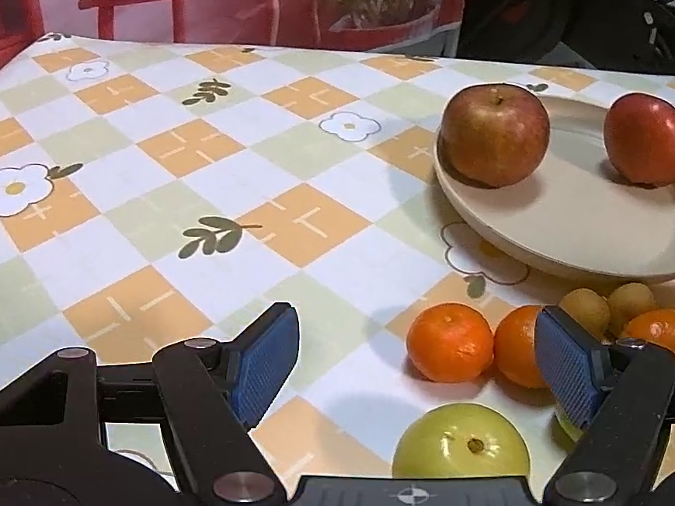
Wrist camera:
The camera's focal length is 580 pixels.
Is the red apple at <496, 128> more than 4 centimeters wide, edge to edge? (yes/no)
yes
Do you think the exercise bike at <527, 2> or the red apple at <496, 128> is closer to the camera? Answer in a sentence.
The red apple is the nearer one.
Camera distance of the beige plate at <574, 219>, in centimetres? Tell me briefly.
Somewhere near 34.6 centimeters.
